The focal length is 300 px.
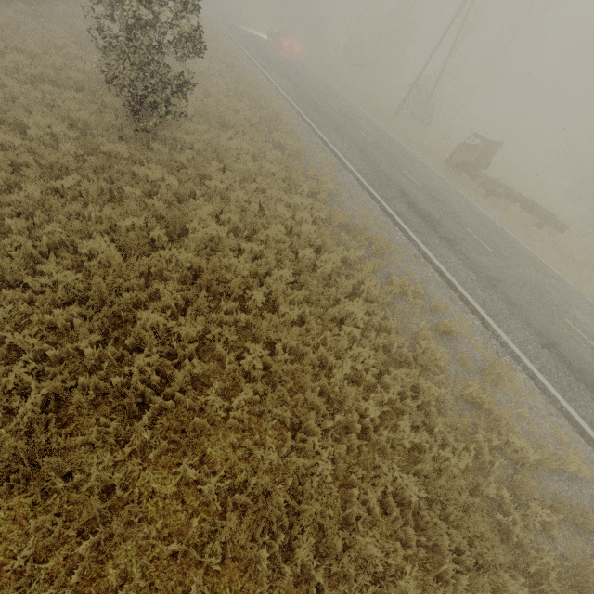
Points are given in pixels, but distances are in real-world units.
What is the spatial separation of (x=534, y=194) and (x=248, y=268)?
945 inches

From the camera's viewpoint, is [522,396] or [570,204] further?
[570,204]

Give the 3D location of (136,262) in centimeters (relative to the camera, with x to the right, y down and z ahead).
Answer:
(-327, -71, 606)

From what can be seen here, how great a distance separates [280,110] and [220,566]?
744 inches

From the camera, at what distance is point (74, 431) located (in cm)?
428

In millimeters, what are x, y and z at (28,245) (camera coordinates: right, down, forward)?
(-5124, -982, 5664)

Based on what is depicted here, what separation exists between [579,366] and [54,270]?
1329 cm

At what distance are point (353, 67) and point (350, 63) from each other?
0.58 metres

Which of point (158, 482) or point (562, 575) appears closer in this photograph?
point (158, 482)

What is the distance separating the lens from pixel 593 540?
5414 mm

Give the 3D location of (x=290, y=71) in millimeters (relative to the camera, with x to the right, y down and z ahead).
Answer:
(-499, -18691, 24562)

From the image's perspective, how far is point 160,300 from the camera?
20.4 feet

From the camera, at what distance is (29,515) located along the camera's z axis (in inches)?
141

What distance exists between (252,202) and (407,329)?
19.8 ft

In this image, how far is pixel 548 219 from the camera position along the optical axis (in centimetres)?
1680

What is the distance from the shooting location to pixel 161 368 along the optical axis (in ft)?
16.7

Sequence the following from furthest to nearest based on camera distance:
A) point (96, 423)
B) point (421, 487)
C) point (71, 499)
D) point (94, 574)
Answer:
point (421, 487), point (96, 423), point (71, 499), point (94, 574)

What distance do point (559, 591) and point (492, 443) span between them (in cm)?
209

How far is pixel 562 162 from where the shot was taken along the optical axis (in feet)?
103

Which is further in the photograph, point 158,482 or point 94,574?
point 158,482

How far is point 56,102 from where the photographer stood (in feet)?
31.5

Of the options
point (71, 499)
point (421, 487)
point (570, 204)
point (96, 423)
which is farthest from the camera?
point (570, 204)

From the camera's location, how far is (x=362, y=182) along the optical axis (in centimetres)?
1330
